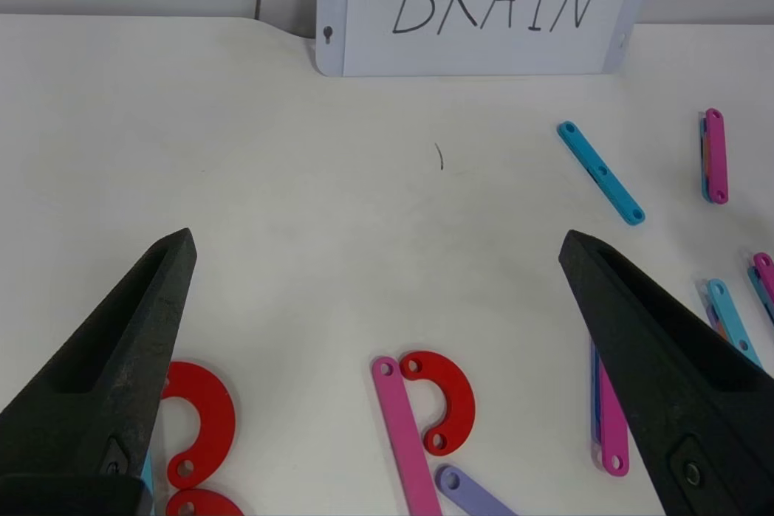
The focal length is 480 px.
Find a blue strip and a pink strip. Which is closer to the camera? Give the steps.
Blue strip: at (630, 211), depth: about 42.8 cm
Pink strip: at (387, 377), depth: about 31.3 cm
Comparison: 31.3 < 42.8
Closer: pink strip
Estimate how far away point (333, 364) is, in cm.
31.4
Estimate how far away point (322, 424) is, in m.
0.298
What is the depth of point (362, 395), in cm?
31.1
